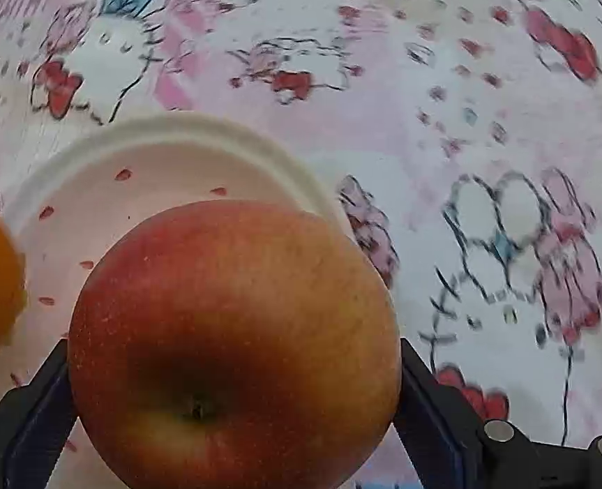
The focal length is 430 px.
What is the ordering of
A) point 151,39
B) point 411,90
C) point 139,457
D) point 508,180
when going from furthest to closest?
1. point 151,39
2. point 411,90
3. point 508,180
4. point 139,457

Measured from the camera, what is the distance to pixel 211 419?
72 millimetres

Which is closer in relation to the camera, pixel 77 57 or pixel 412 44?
pixel 412 44

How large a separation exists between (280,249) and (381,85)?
0.574 feet

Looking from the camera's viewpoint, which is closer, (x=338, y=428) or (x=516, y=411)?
(x=338, y=428)

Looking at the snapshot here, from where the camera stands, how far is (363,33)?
9.25 inches

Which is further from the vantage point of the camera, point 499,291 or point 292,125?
point 292,125

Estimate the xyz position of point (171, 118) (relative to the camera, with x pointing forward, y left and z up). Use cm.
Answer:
(20.7, 6.5, 6.5)

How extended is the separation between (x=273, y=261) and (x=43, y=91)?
26.3 cm

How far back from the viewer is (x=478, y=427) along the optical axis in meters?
0.077

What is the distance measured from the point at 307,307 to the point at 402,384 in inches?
1.60

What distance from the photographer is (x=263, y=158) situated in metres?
0.199

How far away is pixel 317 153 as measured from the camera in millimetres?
209

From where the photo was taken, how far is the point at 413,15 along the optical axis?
0.234 metres

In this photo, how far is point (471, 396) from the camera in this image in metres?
0.171

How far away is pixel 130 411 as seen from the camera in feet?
0.238

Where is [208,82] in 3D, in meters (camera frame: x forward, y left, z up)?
(0.234, 0.052, 0.095)

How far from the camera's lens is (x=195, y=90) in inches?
9.17

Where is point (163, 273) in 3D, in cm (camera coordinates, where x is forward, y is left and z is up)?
(7.3, 2.4, -0.5)

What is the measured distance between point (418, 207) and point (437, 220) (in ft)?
0.035

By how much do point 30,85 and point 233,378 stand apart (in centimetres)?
28.6

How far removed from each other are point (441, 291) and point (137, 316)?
0.149 m

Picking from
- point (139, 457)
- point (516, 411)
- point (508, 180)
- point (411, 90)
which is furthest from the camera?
point (411, 90)
